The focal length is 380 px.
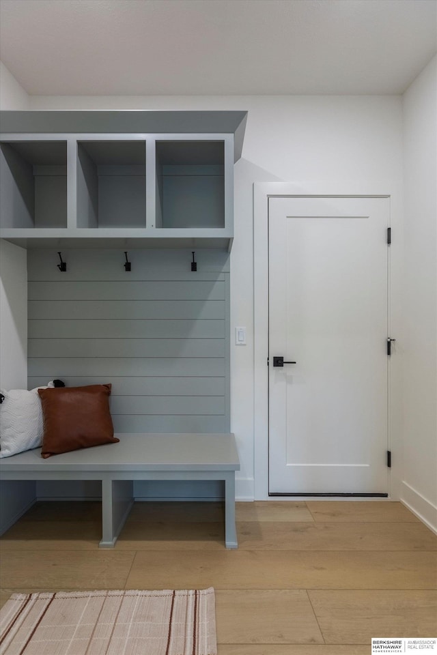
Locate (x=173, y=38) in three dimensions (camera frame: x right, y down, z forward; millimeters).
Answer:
(-254, -1615, 2145)

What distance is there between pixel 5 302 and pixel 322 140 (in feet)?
7.85

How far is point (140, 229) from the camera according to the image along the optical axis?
7.19 feet

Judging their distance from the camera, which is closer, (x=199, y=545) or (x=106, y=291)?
(x=199, y=545)

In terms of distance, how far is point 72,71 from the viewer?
2.44 metres

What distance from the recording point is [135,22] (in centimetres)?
203

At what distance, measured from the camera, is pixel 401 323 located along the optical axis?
271cm

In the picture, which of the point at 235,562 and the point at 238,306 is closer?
the point at 235,562

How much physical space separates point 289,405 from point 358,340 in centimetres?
67

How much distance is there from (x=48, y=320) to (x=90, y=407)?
729 millimetres

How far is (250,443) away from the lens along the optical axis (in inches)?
107

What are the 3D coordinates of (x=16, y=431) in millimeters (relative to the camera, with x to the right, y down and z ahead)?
(-1190, 612, 2258)

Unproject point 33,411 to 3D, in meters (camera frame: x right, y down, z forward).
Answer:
(-1.12, 0.51, 2.34)

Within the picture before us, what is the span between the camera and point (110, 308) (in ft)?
8.84

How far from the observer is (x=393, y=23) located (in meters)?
2.05

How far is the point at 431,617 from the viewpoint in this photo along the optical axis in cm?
164

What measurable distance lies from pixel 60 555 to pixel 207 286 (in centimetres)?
182

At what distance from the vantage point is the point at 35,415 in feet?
7.68

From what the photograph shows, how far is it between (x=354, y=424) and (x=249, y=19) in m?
2.54

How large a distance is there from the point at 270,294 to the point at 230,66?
1.45 metres

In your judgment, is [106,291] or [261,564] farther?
[106,291]
